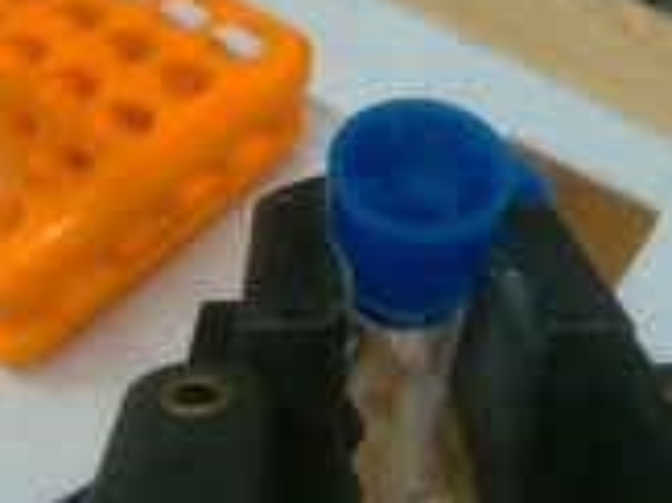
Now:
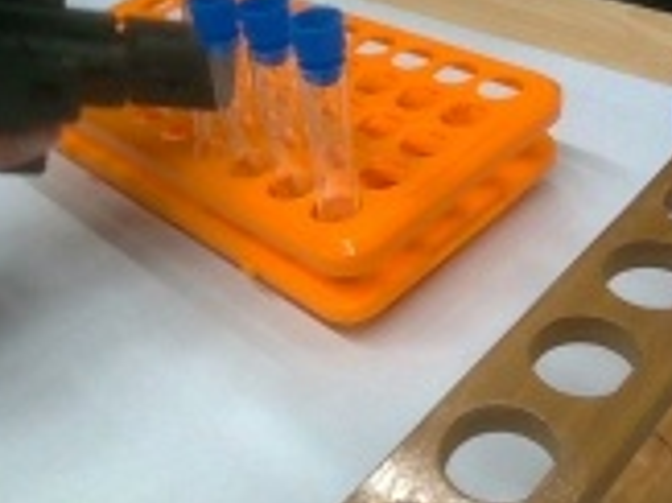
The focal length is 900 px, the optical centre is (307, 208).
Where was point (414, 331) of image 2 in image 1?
[100, 364]
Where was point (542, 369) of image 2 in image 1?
hidden
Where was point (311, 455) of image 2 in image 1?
out of view
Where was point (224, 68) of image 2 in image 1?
out of view
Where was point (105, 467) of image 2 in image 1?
out of view
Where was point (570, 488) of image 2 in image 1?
out of view
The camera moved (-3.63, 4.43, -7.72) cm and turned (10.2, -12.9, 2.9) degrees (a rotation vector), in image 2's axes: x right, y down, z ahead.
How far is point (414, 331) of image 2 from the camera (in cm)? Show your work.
In image 1: (100, 364)
Lens distortion: small
Without the rotation = (100, 364) rotated by (-10.2, 12.9, -2.9) degrees = (314, 536)
Shift in y = 536 - 331 = 205 px
Pixels from centre = 536 - 208 = 328 px
Depth = (focal length * move down - pixels from centre * move ahead) / shift = (900 * 4.43 - 328 * (-7.72)) / 205 = (3987 - (-2532.16)) / 205 = 6519.16 / 205 = 31.8 cm
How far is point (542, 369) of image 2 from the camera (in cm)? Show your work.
In image 1: hidden, so can't triangulate
Estimated depth ~ 29.5 cm
